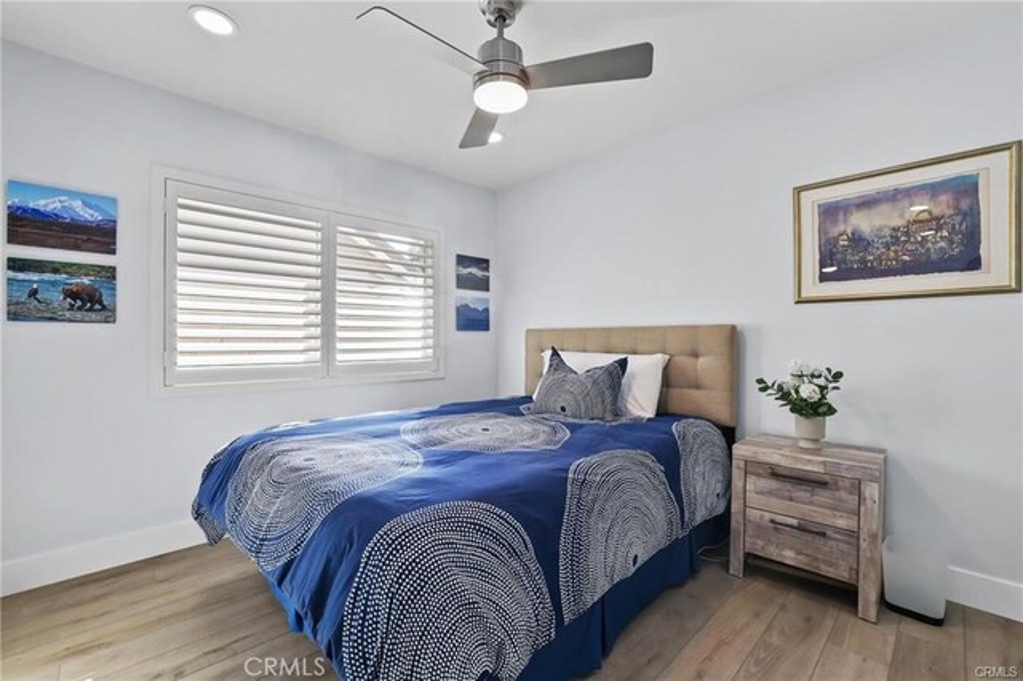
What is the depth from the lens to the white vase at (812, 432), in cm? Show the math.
Edges: (811, 417), (811, 448)
True span across the view: about 15.2 cm
Span in the image = 448 - 417 = 31 px
Focal length: about 470 px
Depth = focal length * true span / span in the image = 470 * 15.2 / 31 = 230.5 cm
